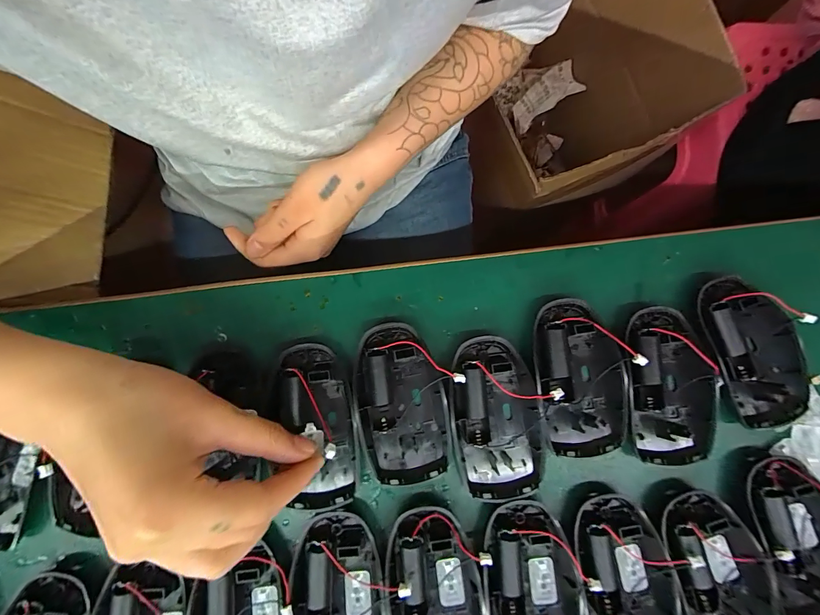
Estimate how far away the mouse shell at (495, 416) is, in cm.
23.9
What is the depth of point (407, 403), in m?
0.229
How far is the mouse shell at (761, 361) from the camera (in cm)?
24.9
